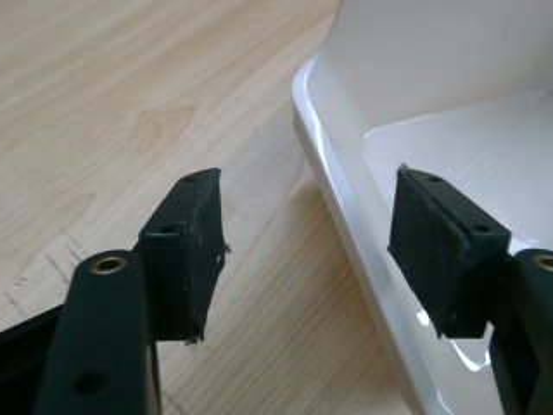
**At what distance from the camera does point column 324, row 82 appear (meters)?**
0.150 m from the camera.

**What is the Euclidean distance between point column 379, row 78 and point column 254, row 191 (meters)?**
approx 0.077 m

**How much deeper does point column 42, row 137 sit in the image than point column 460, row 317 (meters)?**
Just about 0.110 m.

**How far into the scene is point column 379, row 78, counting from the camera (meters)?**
The camera is 0.169 m from point column 379, row 78.

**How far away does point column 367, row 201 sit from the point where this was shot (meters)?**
It's 0.177 m away.

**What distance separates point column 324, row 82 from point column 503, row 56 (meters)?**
Somewhere around 0.101 m.

